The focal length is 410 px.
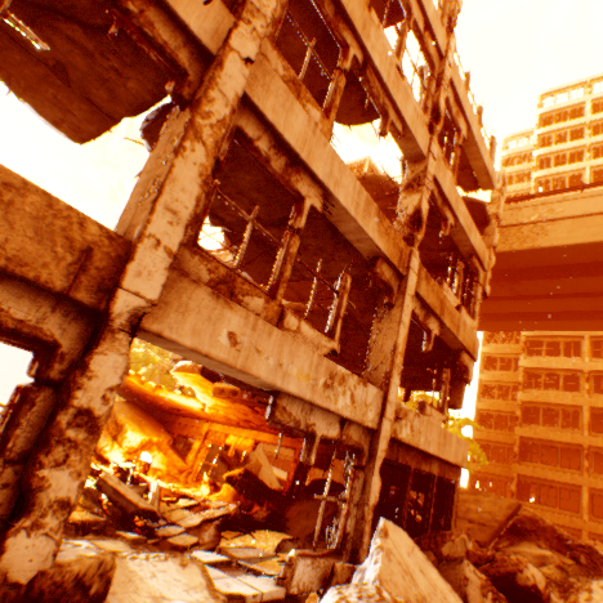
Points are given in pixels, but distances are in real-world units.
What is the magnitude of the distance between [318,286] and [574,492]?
41417 millimetres

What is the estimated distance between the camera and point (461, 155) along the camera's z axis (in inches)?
509

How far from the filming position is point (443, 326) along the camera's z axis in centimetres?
981

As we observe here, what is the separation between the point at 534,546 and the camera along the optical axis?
12.5 m

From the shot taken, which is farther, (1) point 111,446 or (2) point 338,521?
(1) point 111,446

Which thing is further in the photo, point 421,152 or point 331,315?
point 421,152

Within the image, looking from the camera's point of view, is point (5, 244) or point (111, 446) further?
point (111, 446)

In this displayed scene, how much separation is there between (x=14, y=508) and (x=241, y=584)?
3.10m

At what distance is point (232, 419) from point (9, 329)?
41.0 ft

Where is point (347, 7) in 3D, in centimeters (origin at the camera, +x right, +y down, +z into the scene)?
(77, -475, 679)

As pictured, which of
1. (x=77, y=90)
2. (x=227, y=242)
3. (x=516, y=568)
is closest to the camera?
(x=77, y=90)

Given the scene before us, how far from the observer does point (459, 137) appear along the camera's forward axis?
11403 millimetres

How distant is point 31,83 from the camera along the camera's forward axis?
20.5 feet

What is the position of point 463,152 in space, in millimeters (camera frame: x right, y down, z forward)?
(5163, -4695, 12823)

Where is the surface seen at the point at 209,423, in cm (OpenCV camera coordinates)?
(-365, 496, 1691)

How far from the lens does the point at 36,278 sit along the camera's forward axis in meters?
3.24

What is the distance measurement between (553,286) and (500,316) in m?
6.74

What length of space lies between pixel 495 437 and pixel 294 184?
4040cm

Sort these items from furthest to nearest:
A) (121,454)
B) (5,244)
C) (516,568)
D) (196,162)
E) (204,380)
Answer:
(121,454)
(204,380)
(516,568)
(196,162)
(5,244)

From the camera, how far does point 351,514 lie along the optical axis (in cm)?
648

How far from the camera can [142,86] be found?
573cm

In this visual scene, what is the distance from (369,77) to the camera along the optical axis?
746cm

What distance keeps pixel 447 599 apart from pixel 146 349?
131ft
